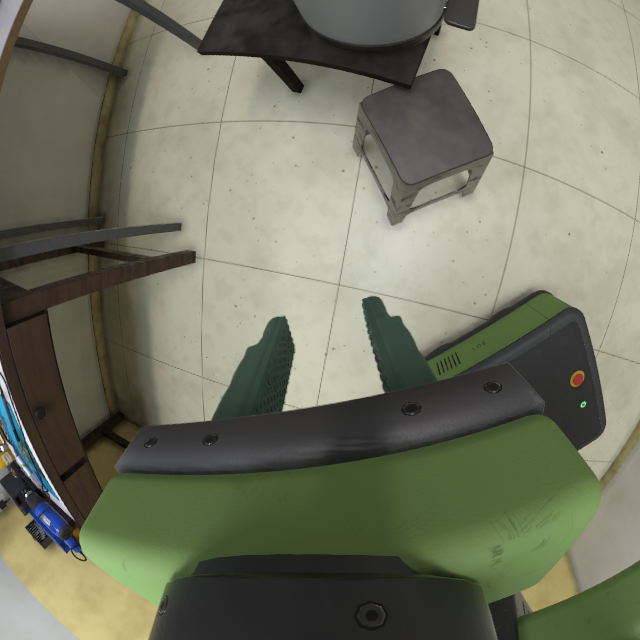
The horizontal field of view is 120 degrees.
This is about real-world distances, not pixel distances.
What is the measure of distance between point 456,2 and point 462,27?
0.180ft

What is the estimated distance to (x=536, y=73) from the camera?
56.8 centimetres

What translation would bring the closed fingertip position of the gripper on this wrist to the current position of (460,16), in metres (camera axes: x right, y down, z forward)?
(0.207, -0.461, 0.075)

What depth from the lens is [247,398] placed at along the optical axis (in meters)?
0.106

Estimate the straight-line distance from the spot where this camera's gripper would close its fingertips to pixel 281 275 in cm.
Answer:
82.2

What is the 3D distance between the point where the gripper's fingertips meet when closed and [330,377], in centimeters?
89.4

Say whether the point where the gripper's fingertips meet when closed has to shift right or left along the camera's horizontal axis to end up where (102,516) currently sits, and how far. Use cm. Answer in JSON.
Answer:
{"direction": "left", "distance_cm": 5.4}

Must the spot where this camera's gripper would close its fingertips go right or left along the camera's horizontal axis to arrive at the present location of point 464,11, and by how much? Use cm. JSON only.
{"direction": "right", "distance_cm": 21.5}

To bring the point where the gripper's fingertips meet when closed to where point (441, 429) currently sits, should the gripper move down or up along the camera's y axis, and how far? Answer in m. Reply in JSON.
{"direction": "down", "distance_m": 0.020}

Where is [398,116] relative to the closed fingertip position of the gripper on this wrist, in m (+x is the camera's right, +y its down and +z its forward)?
(0.121, -0.329, 0.218)

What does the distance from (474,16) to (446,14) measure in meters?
0.045

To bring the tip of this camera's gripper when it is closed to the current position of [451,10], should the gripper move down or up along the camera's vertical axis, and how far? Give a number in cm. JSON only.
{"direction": "up", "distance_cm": 47.3}

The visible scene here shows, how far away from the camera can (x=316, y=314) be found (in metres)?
0.997

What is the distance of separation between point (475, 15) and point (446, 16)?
4.9 centimetres

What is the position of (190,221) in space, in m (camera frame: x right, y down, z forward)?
(-0.469, -0.357, 1.001)

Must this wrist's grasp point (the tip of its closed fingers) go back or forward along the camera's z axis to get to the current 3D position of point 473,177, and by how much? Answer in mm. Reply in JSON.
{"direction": "forward", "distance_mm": 354}

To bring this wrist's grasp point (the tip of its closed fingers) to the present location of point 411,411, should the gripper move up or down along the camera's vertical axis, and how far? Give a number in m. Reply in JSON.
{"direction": "down", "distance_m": 0.018}

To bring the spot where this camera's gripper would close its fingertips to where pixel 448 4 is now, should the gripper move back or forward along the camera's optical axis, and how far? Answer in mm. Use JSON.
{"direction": "forward", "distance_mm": 71}

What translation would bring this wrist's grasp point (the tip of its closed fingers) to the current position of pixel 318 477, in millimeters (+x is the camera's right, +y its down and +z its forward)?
(-5, 27, -133)

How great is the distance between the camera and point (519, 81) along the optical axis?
0.599 meters
